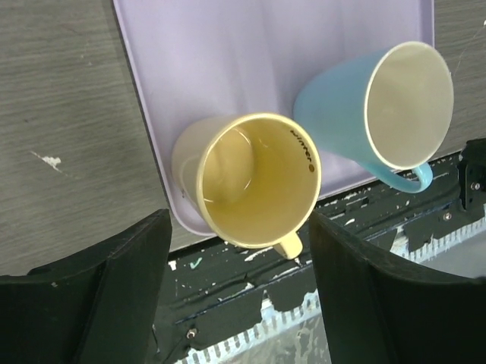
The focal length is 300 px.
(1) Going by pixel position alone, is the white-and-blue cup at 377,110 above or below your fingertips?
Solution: above
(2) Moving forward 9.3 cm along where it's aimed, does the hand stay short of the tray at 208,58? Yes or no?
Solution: yes
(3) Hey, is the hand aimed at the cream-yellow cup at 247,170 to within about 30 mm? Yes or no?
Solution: no
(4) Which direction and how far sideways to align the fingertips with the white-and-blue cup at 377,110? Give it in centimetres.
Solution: 11.8 cm to the right
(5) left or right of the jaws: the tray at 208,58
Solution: left
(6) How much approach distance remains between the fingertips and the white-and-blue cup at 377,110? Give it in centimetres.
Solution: 13.1 cm
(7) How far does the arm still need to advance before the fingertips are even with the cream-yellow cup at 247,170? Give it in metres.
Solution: 0.092 m
